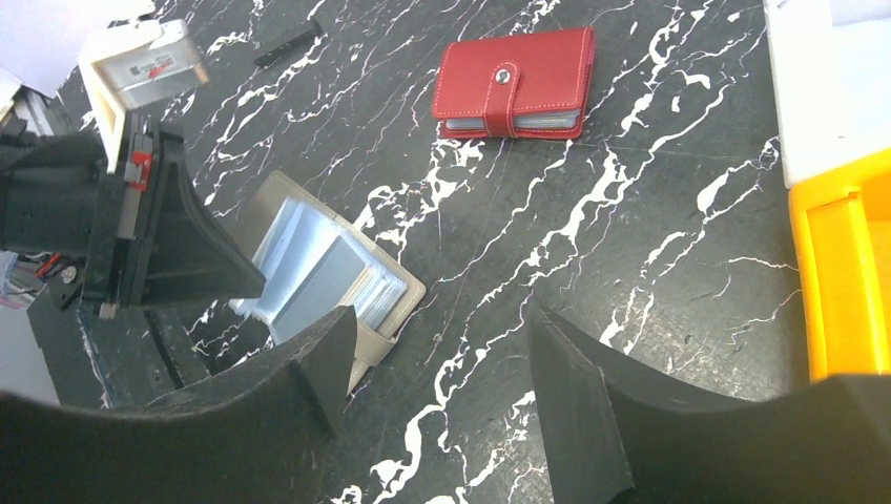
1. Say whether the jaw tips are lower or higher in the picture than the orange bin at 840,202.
lower
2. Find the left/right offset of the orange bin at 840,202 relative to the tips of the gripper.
right by 0.181m
